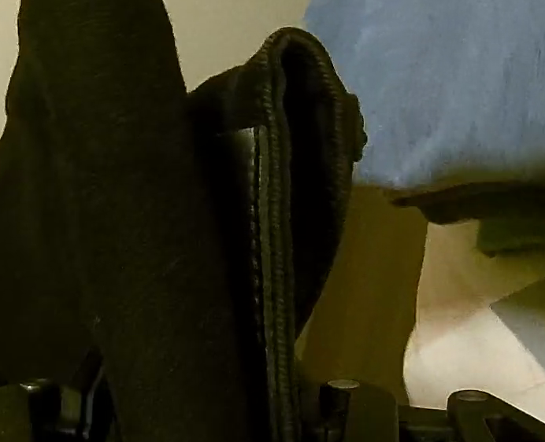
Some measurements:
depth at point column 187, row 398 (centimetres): 8.3
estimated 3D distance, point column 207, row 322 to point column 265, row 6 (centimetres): 135.3
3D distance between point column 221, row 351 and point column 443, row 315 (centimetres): 34.8
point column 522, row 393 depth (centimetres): 33.0
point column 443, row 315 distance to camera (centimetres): 40.5
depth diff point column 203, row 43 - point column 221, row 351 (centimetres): 115.4
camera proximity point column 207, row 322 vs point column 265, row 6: point column 207, row 322
